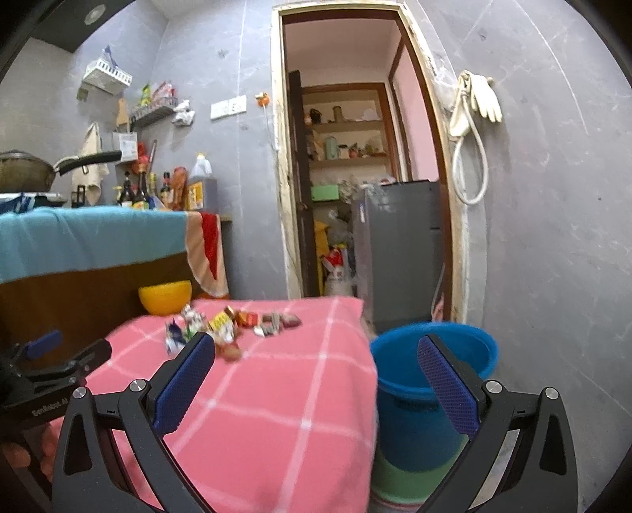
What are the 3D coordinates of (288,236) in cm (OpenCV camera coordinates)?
(-9.7, -10.5, 94.4)

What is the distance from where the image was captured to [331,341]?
1.055 feet

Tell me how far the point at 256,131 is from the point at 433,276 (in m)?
1.188

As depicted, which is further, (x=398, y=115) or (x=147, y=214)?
(x=398, y=115)

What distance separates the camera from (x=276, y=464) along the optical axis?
0.481ft

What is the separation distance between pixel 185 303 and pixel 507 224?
105.6 cm

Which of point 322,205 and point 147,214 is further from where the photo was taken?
point 322,205

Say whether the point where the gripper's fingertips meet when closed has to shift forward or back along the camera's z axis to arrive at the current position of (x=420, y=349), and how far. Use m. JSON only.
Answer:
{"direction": "back", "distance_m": 0.024}

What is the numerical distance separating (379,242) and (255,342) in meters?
1.041

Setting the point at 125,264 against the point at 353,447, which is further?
the point at 125,264

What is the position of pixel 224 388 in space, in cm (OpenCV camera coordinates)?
(-10.1, 14.2, 23.6)

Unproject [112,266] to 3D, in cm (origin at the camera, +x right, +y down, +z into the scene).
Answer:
(-40.4, 0.8, 36.4)

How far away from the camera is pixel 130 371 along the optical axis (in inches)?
9.70

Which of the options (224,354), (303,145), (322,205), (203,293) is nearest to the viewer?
(224,354)

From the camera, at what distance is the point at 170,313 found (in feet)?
1.534

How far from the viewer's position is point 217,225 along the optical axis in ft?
2.590

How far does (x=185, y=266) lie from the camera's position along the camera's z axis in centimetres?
64.3

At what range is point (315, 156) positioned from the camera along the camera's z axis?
6.844 feet

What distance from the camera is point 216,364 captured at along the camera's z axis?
0.918 feet

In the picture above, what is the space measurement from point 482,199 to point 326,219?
4.138ft

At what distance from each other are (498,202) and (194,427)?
1.065 m

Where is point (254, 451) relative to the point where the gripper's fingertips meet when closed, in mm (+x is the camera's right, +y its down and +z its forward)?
(-52, 123, 26)

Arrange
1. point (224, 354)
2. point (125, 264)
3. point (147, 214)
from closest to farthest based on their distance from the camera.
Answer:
point (224, 354), point (125, 264), point (147, 214)

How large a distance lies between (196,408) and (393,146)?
228.8 centimetres

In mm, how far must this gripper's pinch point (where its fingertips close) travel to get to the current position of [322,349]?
191

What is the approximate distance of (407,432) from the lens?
1.099 feet

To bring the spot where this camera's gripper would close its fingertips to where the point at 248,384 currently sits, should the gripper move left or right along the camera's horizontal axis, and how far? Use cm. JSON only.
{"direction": "left", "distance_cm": 7.5}
